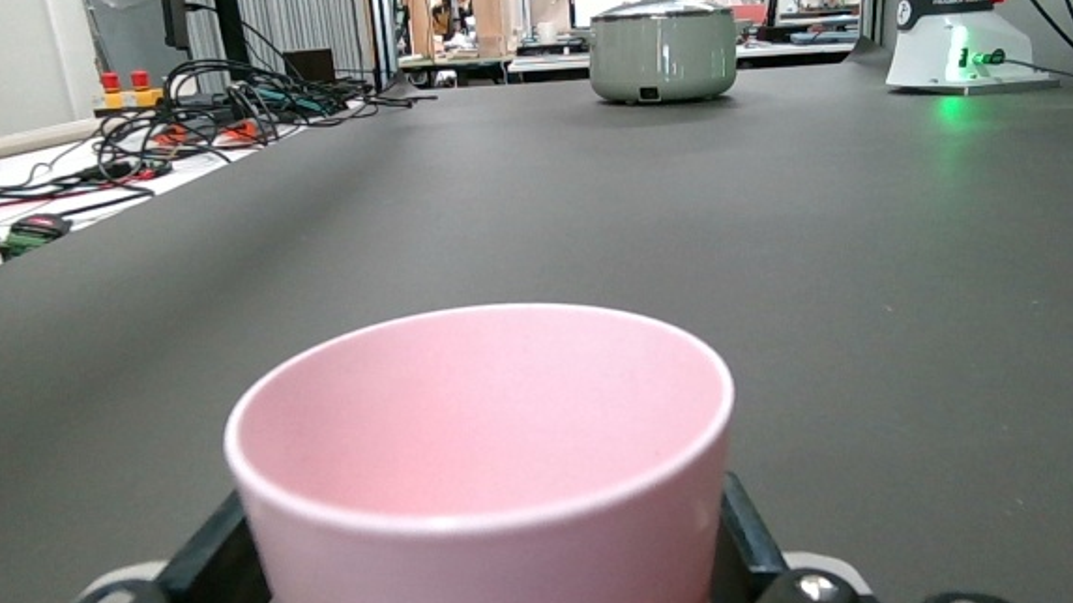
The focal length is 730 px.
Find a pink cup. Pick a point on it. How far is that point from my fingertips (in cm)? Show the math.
Where the fingertips would meet: pixel (496, 525), depth ≈ 16.4 cm
Pink cup: pixel (480, 487), depth ≈ 14.6 cm
Ahead = object depth - fingertip depth = 14.6 - 16.4 = -1.8 cm
Right of the fingertips ≈ -0.2 cm
Down from the fingertips ≈ -1.5 cm
Total distance = √(ahead² + right² + down²) = √((-1.8)² + (-0.2)² + (-1.5)²) = 2.4 cm
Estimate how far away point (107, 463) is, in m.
0.250
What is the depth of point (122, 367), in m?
0.325
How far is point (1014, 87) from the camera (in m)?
1.033
